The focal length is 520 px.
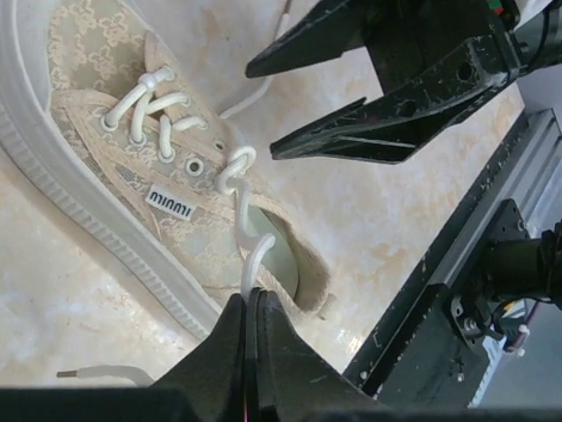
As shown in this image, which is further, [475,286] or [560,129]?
[560,129]

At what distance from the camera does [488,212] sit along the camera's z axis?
0.599m

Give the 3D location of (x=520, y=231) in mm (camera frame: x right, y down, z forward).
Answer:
(287, 25, 631)

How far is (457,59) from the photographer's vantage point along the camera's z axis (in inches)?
9.22

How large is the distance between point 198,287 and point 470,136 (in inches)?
17.08

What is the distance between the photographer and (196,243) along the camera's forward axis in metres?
0.265

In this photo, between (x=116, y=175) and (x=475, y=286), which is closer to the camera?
(x=116, y=175)

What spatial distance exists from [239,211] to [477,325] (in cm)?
37.4

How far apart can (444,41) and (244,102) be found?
15.7 centimetres

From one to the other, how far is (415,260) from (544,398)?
306 mm

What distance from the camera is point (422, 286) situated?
522 millimetres

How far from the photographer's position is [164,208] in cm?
25.8

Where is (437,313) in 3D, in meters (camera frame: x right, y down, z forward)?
(0.152, 0.101, 0.507)

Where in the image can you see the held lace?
(257, 263)

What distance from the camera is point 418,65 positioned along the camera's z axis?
277 mm

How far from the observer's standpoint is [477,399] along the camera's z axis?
534mm

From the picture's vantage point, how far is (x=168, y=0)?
1.127 feet

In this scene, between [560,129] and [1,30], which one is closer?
[1,30]
